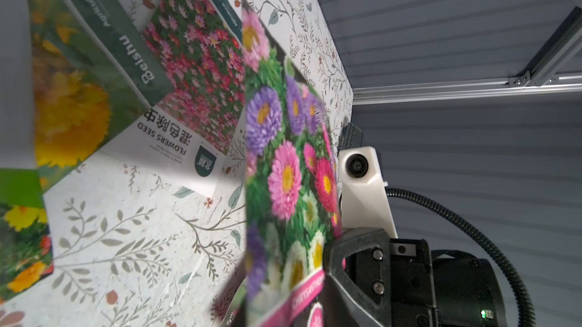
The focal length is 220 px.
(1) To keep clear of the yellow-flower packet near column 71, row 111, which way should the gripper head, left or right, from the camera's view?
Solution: right
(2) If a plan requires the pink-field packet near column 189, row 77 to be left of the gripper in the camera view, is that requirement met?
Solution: yes
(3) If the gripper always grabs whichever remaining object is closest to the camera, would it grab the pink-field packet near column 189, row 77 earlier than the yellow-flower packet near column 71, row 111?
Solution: no
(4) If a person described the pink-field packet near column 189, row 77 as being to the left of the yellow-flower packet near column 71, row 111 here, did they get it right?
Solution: no
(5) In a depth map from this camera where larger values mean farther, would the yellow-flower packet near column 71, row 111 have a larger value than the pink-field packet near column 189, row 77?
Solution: no
